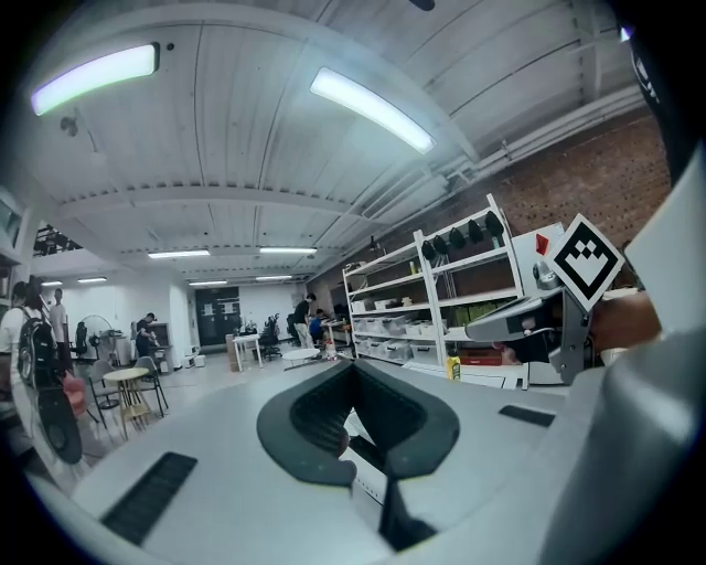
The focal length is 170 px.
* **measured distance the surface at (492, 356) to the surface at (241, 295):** 6.38 m
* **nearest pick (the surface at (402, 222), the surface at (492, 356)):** the surface at (492, 356)
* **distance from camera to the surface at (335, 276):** 5.21 m
